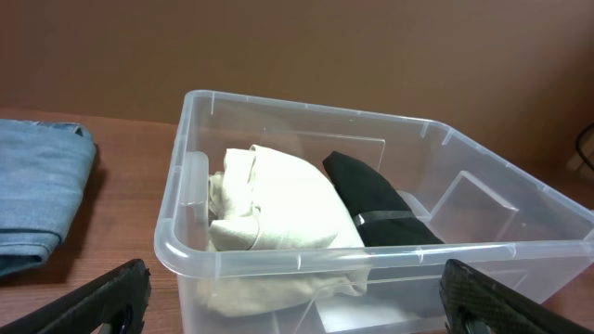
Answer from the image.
Q: For the next grasp on the cream cloth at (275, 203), shift left or shift right?
A: left
Q: How far forward must the end effector still travel before its fingertips draw level with the cream cloth in m?
A: about 0.172 m
